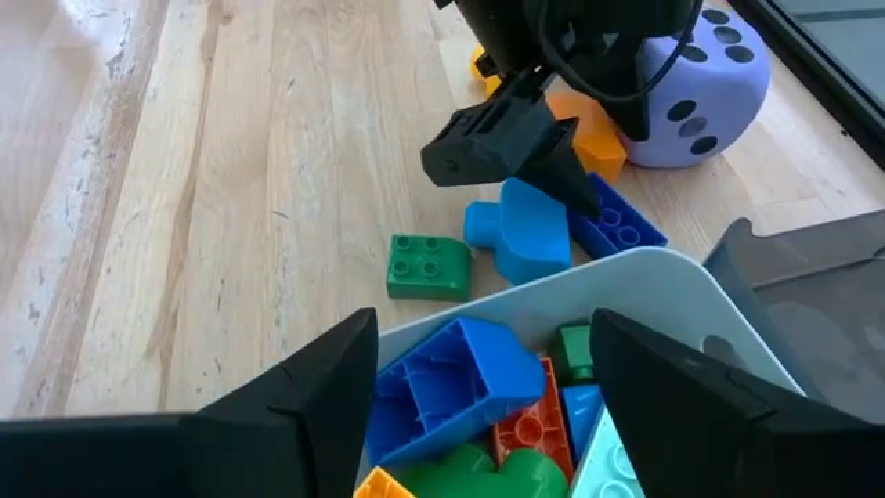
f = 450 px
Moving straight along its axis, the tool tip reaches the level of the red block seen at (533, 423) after 5.6 cm.
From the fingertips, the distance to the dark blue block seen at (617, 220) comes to 18.5 cm.
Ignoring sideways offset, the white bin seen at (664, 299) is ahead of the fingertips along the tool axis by 8.4 cm.
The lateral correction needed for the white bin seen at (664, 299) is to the right.
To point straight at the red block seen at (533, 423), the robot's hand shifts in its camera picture down.
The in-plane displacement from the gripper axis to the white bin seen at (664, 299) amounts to 8.8 cm to the right and 3.4 cm down.
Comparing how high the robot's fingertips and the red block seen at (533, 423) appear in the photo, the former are higher.
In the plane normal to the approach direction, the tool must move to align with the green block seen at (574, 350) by 5.0 cm to the right and 6.0 cm down.
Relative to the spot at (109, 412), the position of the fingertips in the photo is higher.
